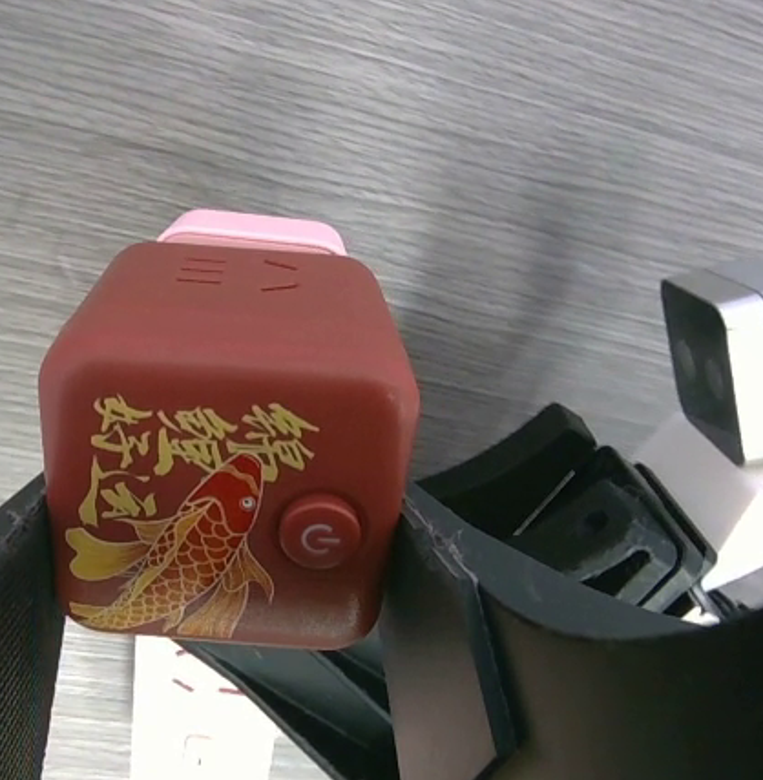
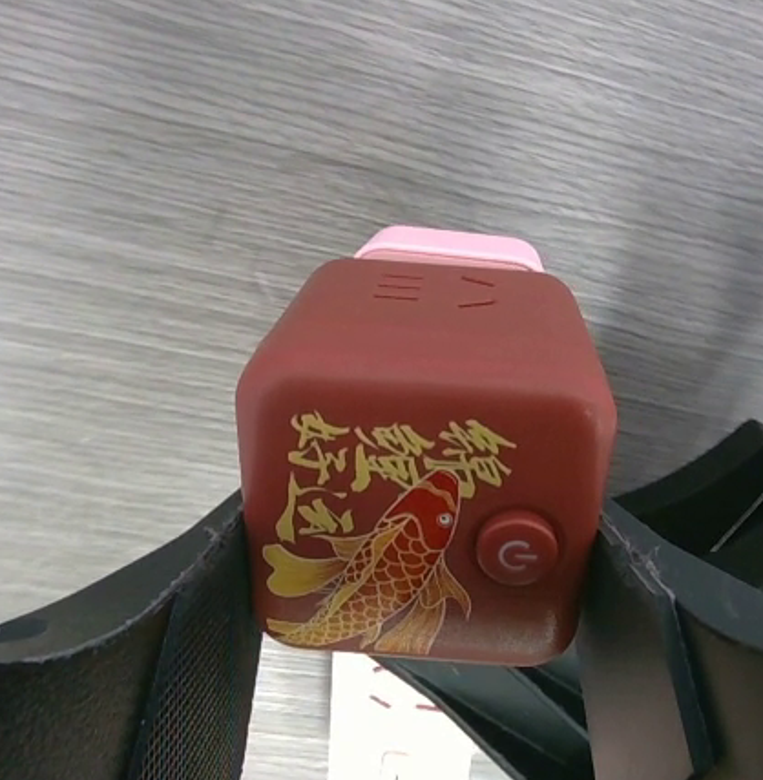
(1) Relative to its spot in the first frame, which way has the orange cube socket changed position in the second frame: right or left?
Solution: Right
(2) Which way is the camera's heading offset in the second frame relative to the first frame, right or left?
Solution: Left
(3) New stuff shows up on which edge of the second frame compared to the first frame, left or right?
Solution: Left
